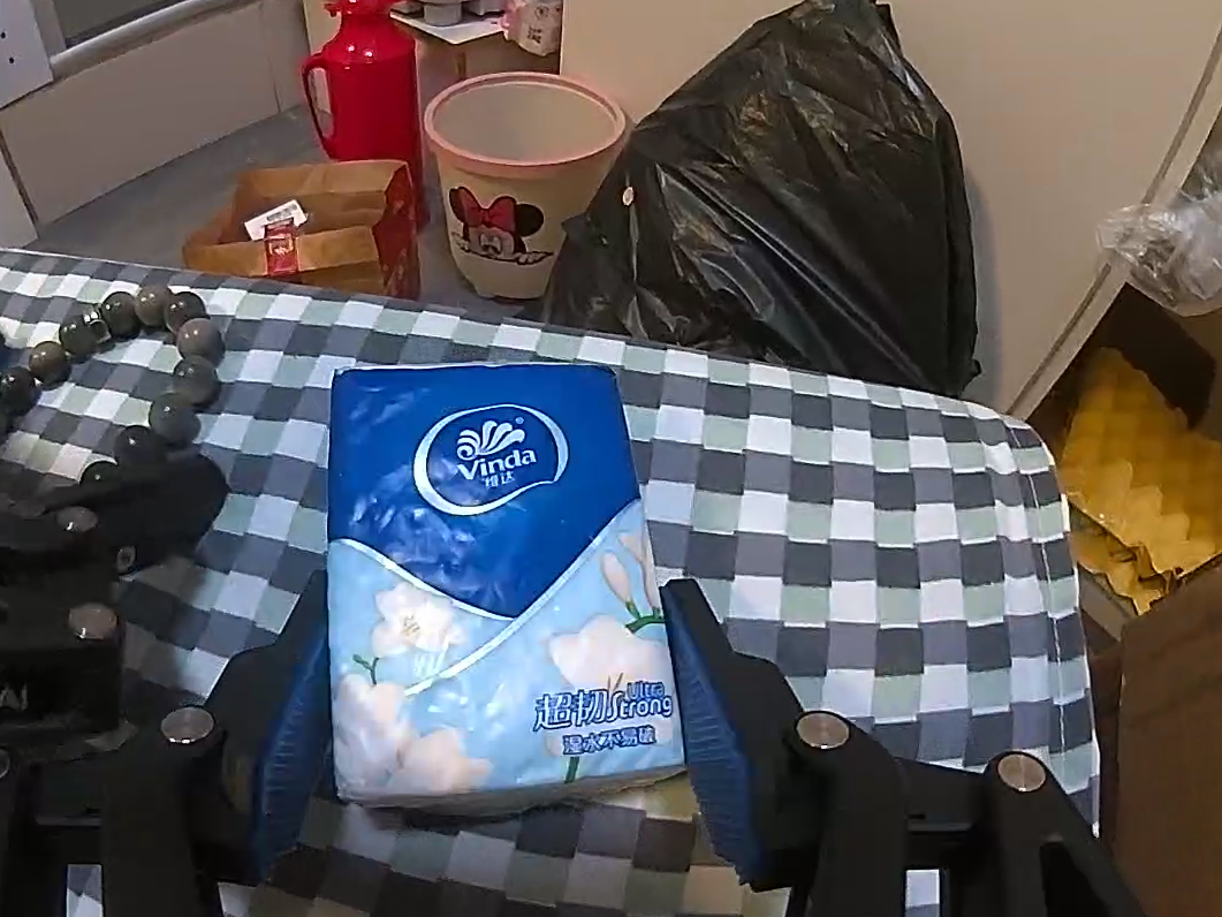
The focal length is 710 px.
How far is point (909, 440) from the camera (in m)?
0.145
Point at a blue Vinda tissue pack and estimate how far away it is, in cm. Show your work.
Position in the image: (495, 633)
Endpoints: (328, 594), (654, 580)
Apparent size = √((654 − 328)² + (594 − 580)²) = 326 px
True size ≈ 4.9 cm
Distance = focal length × true size / apparent size = 710 × 4.9 / 326 = 10.7 cm
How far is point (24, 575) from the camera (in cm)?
8.8
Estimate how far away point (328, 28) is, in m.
1.060
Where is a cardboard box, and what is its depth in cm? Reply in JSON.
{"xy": [355, 243], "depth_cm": 61.6}
